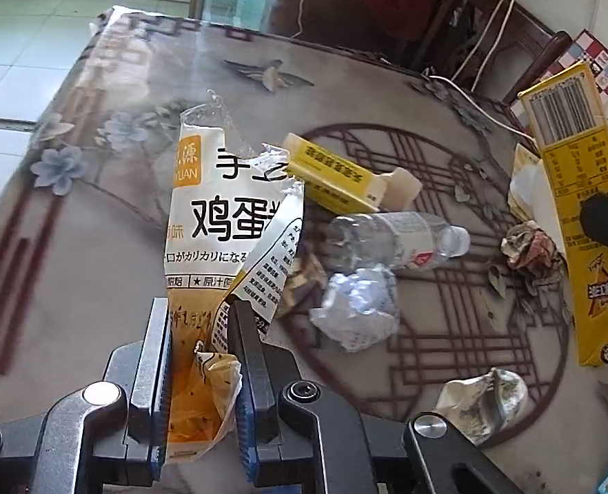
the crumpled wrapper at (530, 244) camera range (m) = 0.47
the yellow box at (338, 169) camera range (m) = 0.43
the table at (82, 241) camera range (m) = 0.32
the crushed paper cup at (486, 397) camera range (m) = 0.33
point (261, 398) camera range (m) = 0.08
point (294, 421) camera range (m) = 0.08
